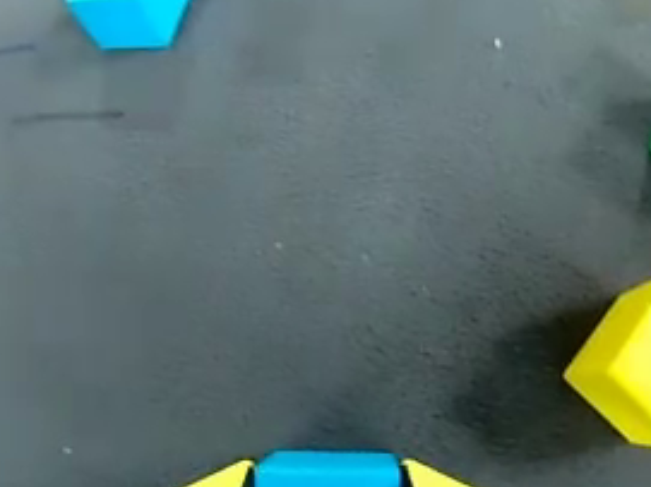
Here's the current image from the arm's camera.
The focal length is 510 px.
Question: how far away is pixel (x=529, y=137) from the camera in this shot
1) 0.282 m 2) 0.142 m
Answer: 2)

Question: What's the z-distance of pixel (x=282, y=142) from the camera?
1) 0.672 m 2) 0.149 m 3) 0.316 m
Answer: 2)

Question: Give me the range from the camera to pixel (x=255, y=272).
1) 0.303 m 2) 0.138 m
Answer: 2)

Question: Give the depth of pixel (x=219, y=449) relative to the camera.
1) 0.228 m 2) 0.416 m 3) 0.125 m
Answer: 3)

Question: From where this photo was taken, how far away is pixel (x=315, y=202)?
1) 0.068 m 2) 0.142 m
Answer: 2)

